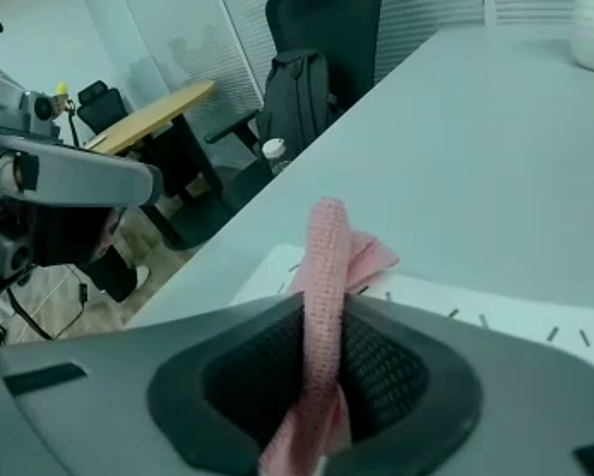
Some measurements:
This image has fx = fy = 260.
Q1. Estimate depth: the spot at pixel (406, 175).
A: 20.6 cm
B: 43.4 cm
A1. A

Q2. depth check: the spot at pixel (509, 214) beyond the spot at pixel (199, 175)?
A: Yes
B: No
A2. B

Q3. For my depth test, please say which of the spot at pixel (387, 62) and the spot at pixel (106, 96) is the farther object.
A: the spot at pixel (106, 96)
B: the spot at pixel (387, 62)
A3. A

Q4. Which of these two is further from the camera: the spot at pixel (353, 71), the spot at pixel (421, 290)?
A: the spot at pixel (353, 71)
B: the spot at pixel (421, 290)
A4. A

